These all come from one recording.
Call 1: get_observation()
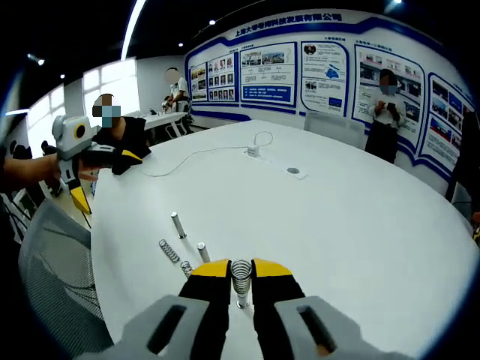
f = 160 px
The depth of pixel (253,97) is 2.48 m.
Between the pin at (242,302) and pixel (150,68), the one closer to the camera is the pin at (242,302).
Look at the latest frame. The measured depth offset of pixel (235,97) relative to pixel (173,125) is 0.78 m.
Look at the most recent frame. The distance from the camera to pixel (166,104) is 2.39 m.
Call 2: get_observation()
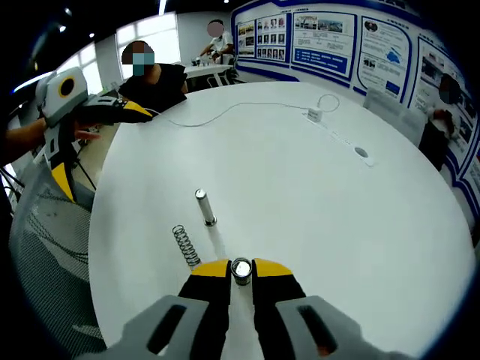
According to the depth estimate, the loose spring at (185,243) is 0.17 m from the camera.
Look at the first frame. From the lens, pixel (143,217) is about 0.31 m away.
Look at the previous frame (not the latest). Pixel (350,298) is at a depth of 0.15 m.
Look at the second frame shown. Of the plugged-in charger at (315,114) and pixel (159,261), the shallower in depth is pixel (159,261).
